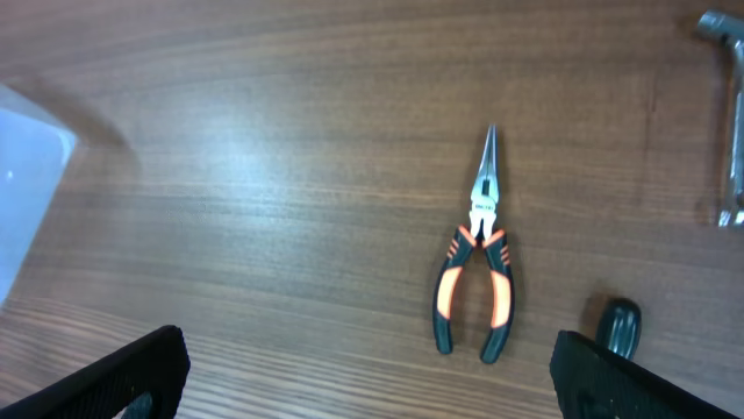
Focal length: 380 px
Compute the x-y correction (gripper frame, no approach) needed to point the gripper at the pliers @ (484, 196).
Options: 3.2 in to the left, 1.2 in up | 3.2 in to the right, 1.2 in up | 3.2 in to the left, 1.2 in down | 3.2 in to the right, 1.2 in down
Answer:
3.2 in to the right, 1.2 in down
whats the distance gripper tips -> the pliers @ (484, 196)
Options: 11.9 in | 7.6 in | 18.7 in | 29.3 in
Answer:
7.6 in
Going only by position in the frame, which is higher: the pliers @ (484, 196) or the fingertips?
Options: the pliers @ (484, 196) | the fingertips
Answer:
the pliers @ (484, 196)
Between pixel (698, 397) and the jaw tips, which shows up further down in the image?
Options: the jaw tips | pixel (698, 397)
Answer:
pixel (698, 397)
